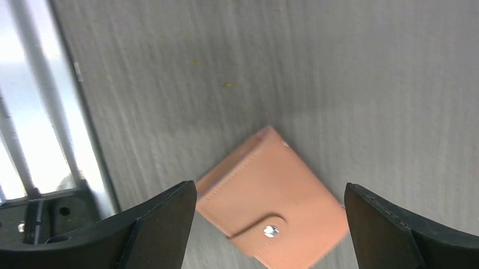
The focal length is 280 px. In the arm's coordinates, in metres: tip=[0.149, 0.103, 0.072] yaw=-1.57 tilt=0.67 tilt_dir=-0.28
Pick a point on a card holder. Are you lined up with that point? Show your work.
Card holder: at (267, 202)
Going straight down, the gripper lands at: (254, 166)
Offset right in the picture ≈ 0.009 m
Offset up in the picture ≈ -0.028 m
Picture right, in the arm's axes = (cos(yaw), sin(yaw)) = (cos(-1.57), sin(-1.57)) = (0.001, -1.000)
Picture up, in the arm's axes = (-sin(yaw), cos(yaw)) = (1.000, 0.001)
Move = offset right × picture right + offset up × picture up = 0.009 × (0.001, -1.000) + (-0.028) × (1.000, 0.001) = (-0.028, -0.009) m
New position = tip + move = (0.149, 0.103) + (-0.028, -0.009) = (0.121, 0.094) m
Distance to move = √((-0.028)² + (-0.009)²) = 0.029 m
Lined up (within 0.02 m)? 0.029 ≥ 0.02, so no
